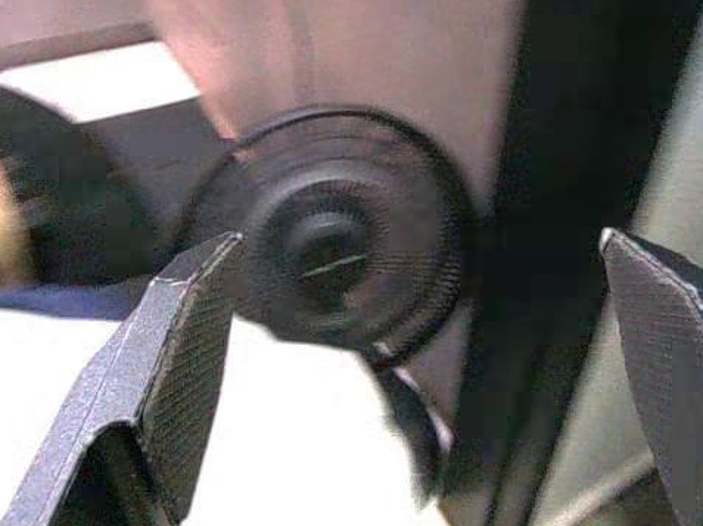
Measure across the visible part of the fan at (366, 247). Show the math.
Actual span ≈ 29.0 cm
Edge pixels: (228, 154), (454, 306)
Apparent span = √((454 - 228)² + (306 - 154)²) = 272 px
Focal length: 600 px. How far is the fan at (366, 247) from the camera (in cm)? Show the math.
Distance from the camera = focal length × actual span / apparent span = 600 × 29.0 / 272 = 64.0 cm
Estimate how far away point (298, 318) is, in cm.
65.0
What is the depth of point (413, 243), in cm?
64.9
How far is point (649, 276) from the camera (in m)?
0.09
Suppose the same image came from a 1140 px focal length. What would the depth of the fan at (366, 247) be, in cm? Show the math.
Distance from the camera = focal length × actual span / apparent span = 1140 × 29.0 / 272 = 121.5 cm
